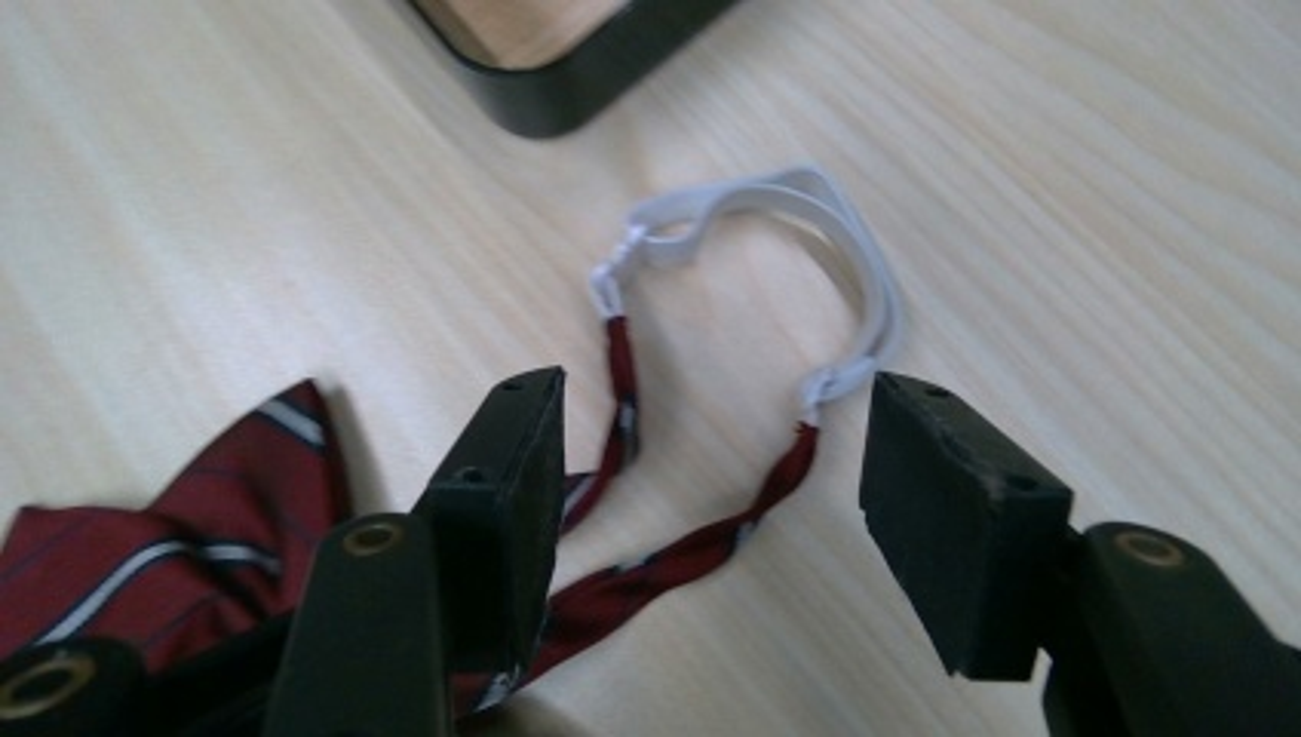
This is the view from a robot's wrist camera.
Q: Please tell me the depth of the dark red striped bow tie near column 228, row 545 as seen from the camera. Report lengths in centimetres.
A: 15.2 cm
